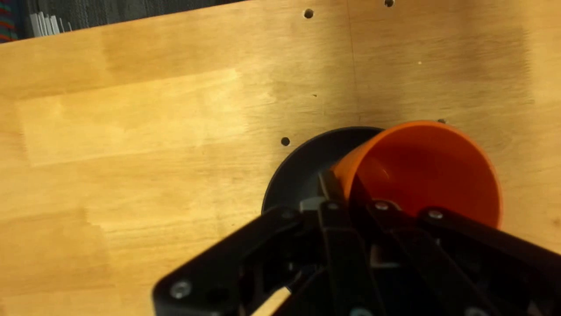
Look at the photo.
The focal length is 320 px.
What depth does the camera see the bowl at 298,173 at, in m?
about 0.309 m
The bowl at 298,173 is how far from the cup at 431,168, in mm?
about 139 mm
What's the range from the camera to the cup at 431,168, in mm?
about 191 mm
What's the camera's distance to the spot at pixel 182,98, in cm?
about 36.2 cm
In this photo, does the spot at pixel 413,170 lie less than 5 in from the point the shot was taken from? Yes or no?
no
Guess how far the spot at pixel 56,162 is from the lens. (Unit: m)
about 0.389 m
